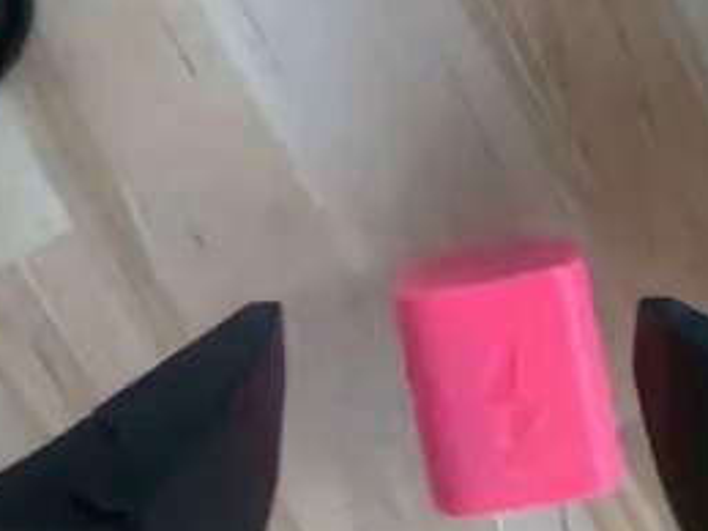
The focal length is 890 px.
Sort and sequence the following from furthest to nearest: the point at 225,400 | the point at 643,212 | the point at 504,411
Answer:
the point at 643,212 > the point at 504,411 > the point at 225,400

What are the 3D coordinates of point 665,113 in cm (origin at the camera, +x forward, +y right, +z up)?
(16.5, 6.0, 2.9)

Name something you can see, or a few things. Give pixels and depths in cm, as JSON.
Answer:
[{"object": "small pink block", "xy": [512, 376], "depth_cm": 14.3}]

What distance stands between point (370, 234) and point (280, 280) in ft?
0.067

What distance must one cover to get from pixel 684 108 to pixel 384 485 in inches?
3.79

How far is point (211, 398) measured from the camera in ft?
0.258

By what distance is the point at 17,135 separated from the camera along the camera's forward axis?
17.7 centimetres

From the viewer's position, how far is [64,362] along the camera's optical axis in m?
0.186

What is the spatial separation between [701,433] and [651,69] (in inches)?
3.77

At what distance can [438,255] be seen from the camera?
0.572 feet

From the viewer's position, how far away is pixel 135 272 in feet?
0.593

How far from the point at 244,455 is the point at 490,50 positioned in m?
0.106

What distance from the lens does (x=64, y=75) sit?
0.174 m

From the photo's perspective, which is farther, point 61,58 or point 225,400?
point 61,58

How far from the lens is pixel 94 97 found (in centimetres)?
17.4

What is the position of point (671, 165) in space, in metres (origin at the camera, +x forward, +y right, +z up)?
(0.167, 0.062, 0.019)

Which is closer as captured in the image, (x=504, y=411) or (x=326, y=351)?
(x=504, y=411)

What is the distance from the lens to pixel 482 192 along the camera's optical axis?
0.171 metres
